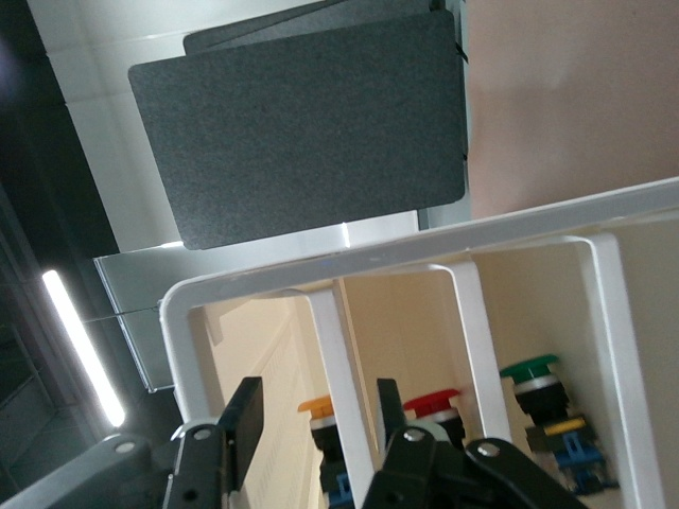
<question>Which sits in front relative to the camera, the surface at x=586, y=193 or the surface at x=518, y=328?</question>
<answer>The surface at x=518, y=328.</answer>
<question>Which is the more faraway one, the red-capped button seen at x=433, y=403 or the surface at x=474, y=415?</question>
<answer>The red-capped button seen at x=433, y=403.</answer>
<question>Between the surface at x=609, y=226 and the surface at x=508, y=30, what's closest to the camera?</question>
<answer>The surface at x=609, y=226.</answer>
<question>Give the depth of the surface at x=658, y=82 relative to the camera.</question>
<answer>About 25.2 cm.</answer>
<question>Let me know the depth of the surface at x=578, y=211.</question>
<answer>About 18.2 cm.</answer>
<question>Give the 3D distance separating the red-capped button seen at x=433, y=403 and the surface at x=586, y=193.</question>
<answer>About 22.5 cm.</answer>
